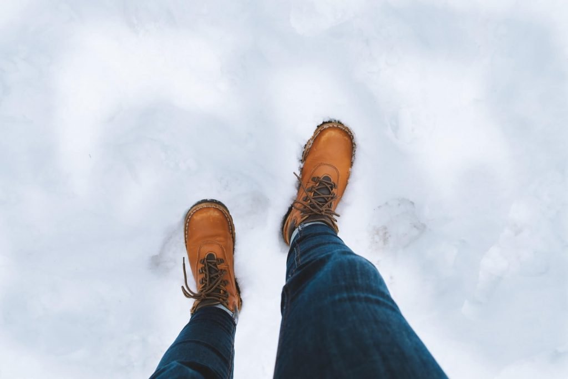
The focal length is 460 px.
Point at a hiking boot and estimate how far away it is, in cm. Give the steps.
Pixel: (322, 178)
Opposite edges: (289, 243), (341, 123)
Size in pixels = sqrt((341 - 289)^2 + (243 - 123)^2) = 131 px
Real size ≈ 25.0 cm
Depth = focal length * real size / size in pixels = 460 * 25.0 / 131 = 87.8 cm
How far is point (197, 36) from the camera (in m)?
0.816
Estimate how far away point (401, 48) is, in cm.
81.6
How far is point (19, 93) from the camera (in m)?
0.791
